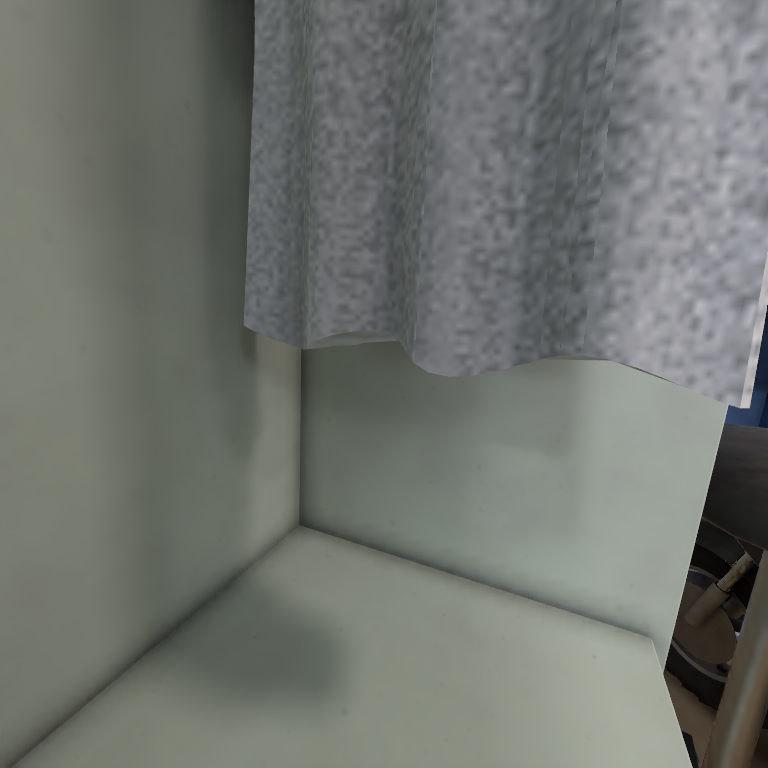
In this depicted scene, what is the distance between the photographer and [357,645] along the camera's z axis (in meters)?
0.42

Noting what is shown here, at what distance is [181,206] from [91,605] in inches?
15.12

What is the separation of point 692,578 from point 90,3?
2.13m

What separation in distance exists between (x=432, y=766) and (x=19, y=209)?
1.744ft

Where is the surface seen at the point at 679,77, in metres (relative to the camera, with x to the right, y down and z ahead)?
(0.139, -0.144, 0.179)

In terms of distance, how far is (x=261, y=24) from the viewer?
1.037 feet

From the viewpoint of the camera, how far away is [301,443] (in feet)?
2.04

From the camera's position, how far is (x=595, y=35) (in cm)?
19.0

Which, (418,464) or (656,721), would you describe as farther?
(418,464)

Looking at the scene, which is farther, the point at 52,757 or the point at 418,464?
the point at 418,464

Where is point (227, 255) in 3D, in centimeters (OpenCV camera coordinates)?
(-18.0, -14.8, 43.7)

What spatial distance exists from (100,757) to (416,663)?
0.28 m

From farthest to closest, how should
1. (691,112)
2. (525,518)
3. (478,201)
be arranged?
(525,518), (478,201), (691,112)

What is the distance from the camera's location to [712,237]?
19.4cm

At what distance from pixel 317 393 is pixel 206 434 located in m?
0.19

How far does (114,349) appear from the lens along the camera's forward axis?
33.6cm

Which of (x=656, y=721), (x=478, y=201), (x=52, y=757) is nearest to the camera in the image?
(x=478, y=201)

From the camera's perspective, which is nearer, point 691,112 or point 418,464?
point 691,112

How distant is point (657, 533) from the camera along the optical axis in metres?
0.44

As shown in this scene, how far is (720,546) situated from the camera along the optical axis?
95.8 cm

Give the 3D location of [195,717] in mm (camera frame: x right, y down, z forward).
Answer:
(-170, 301, 343)

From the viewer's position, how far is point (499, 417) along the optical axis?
1.606ft

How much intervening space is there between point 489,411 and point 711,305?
0.30 m
